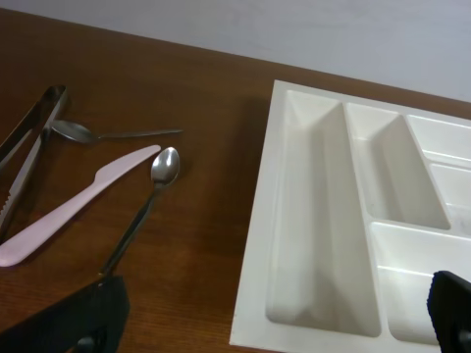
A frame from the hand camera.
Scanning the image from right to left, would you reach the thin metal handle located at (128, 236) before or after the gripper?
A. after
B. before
A

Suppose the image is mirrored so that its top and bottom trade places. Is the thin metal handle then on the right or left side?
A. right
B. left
B

